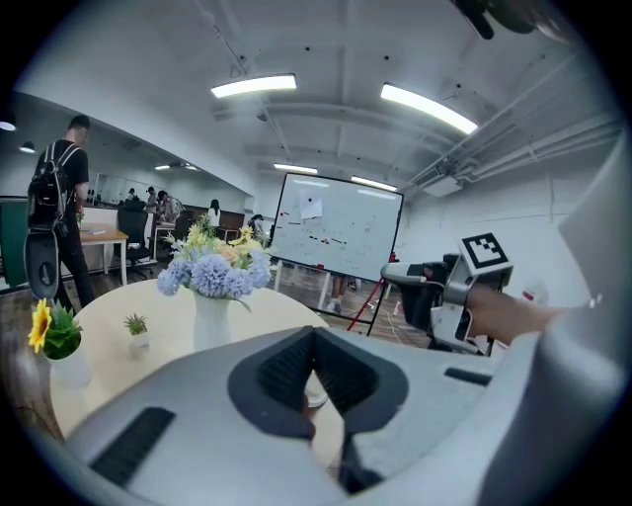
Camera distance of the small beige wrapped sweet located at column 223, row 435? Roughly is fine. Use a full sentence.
No small beige wrapped sweet in view, so I can't say.
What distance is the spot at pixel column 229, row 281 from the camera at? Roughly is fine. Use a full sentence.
Looking through the camera, the spot at pixel column 229, row 281 is about 0.2 m away.
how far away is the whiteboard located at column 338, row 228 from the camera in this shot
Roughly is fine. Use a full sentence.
In camera coordinates, the whiteboard located at column 338, row 228 has a depth of 1.4 m.
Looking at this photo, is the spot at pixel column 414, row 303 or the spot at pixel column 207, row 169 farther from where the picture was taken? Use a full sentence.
Of the spot at pixel column 414, row 303 and the spot at pixel column 207, row 169, the camera is farther from the spot at pixel column 207, row 169.
